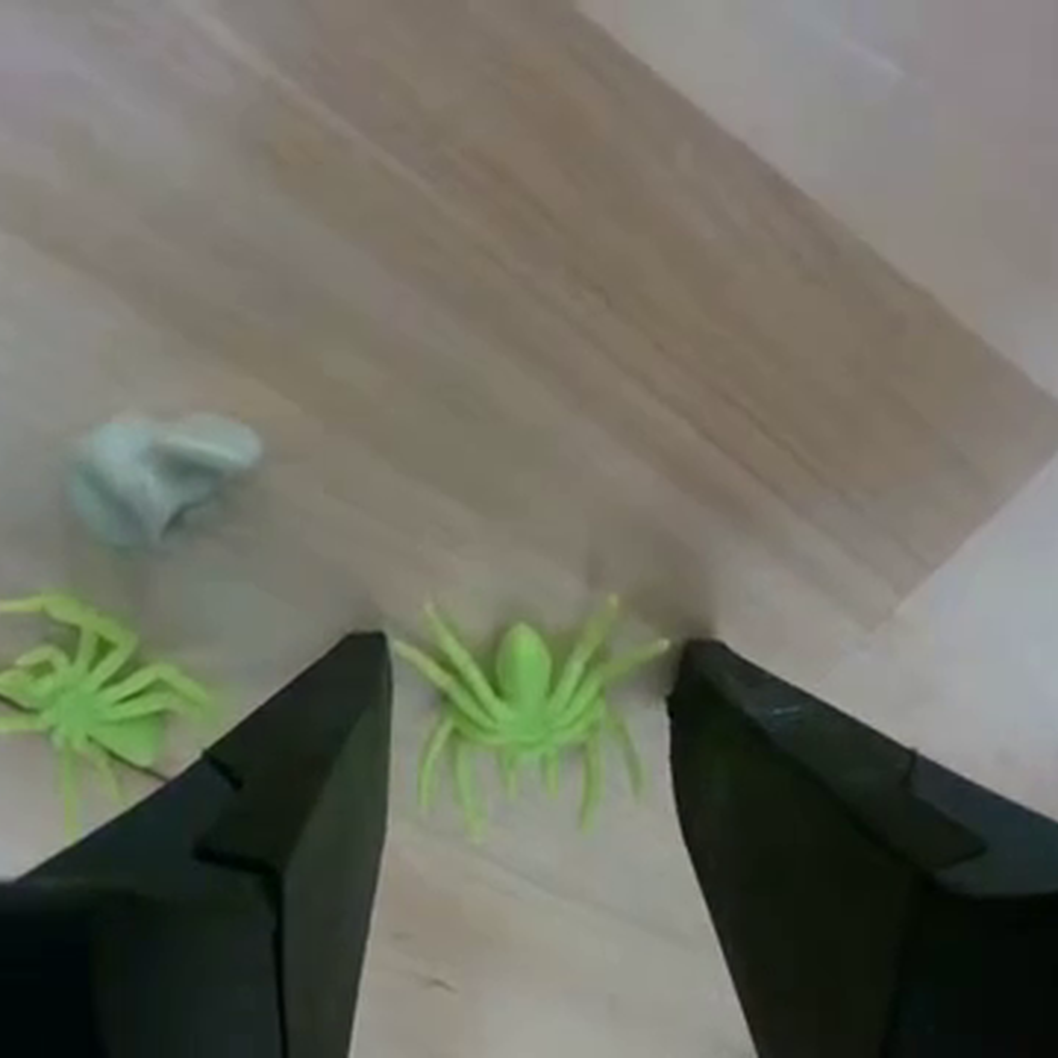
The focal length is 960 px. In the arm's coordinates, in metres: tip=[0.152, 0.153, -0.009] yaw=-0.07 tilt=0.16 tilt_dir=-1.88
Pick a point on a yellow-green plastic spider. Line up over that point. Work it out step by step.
Yellow-green plastic spider: pixel (524, 697)
Where the gripper would land: (550, 688)
Offset right in the picture ~ -0.003 m
Offset up in the picture ~ 0.000 m
Picture right, in the arm's axes = (cos(yaw), sin(yaw)) = (cos(-0.07), sin(-0.07)) = (0.998, -0.070)
Picture up, in the arm's axes = (-sin(yaw), cos(yaw)) = (0.070, 0.998)
Move = offset right * picture right + offset up * picture up = -0.003 * (0.998, -0.070) + 0.000 * (0.070, 0.998) = (-0.003, 0.000) m
Target = tip + move = (0.152, 0.153) + (-0.003, 0.000) = (0.149, 0.153) m
Distance to move = sqrt((-0.003)**2 + 0.000**2) = 0.003 m
Lined up to begin with (within 0.02 m)? 0.003 < 0.02, so yes
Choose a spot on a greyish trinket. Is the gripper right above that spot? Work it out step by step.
Greyish trinket: pixel (166, 477)
Where the gripper would land: (550, 688)
Offset right in the picture ~ -0.041 m
Offset up in the picture ~ 0.025 m
Picture right, in the arm's axes = (cos(yaw), sin(yaw)) = (cos(-0.07), sin(-0.07)) = (0.998, -0.070)
Picture up, in the arm's axes = (-sin(yaw), cos(yaw)) = (0.070, 0.998)
Move = offset right * picture right + offset up * picture up = -0.041 * (0.998, -0.070) + 0.025 * (0.070, 0.998) = (-0.039, 0.028) m
Target = tip + move = (0.152, 0.153) + (-0.039, 0.028) = (0.113, 0.181) m
Distance to move = sqrt((-0.039)**2 + 0.028**2) = 0.048 m
Lined up (within 0.02 m)? 0.048 >= 0.02, so no
